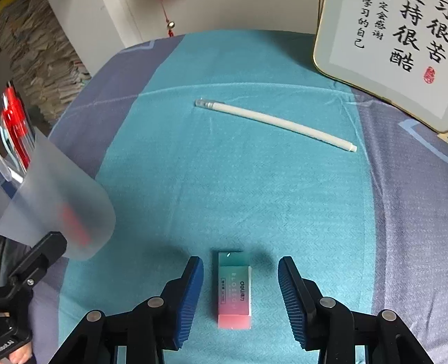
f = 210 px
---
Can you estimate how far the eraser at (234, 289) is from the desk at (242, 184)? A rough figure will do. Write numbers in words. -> Seventy-six millimetres
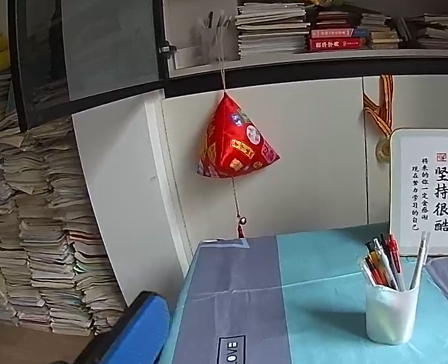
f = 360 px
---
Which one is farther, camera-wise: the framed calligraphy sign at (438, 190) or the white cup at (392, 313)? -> The framed calligraphy sign
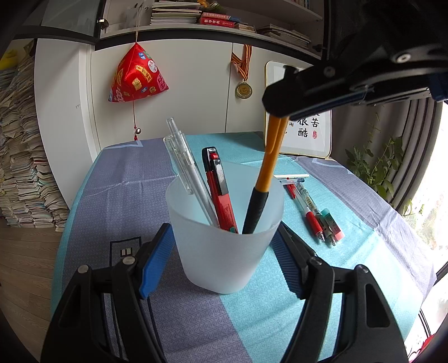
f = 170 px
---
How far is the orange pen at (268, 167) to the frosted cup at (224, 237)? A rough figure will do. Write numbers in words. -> Forty-six millimetres
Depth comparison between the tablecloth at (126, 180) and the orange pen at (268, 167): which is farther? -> The tablecloth
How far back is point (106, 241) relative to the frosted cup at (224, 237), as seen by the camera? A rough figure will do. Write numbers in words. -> Seventy-seven millimetres
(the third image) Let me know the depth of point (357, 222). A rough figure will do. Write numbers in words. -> Two hundred thirteen millimetres
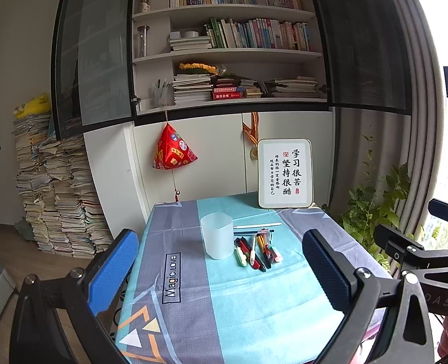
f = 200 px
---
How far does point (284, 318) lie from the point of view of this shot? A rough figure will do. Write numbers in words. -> Two hundred eighty-six millimetres
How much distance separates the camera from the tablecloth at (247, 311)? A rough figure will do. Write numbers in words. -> Three hundred ten millimetres
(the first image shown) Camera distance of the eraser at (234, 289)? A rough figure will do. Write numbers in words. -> One hundred sixteen millimetres
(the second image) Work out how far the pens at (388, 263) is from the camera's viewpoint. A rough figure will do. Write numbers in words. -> Four hundred eighteen millimetres
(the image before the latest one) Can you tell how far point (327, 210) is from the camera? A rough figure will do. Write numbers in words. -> Two hundred millimetres
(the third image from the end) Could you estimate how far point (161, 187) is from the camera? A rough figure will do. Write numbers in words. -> Nine hundred forty-seven millimetres
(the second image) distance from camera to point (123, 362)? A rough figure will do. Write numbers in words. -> Eighty-nine millimetres
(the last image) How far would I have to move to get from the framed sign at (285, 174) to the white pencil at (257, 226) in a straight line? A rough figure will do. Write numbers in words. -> Two hundred twelve millimetres
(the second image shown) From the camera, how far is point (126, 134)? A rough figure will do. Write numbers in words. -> Nine hundred nine millimetres
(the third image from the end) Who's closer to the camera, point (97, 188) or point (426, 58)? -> Point (426, 58)
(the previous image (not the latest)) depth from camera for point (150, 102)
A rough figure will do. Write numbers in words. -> Five hundred twenty-one millimetres
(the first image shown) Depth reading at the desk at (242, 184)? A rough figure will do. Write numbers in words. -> One hundred sixty millimetres
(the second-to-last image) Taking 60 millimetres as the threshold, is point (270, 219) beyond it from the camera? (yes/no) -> Yes
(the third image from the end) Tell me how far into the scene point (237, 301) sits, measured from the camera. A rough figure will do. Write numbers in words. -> Five hundred seventy-two millimetres
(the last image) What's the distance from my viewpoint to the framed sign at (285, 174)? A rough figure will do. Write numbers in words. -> Six hundred fifty-eight millimetres
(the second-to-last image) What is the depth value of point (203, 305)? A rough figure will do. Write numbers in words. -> One hundred nineteen millimetres
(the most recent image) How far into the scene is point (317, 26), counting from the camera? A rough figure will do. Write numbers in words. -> Seven hundred fifty-eight millimetres
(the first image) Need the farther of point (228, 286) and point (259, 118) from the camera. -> Point (259, 118)
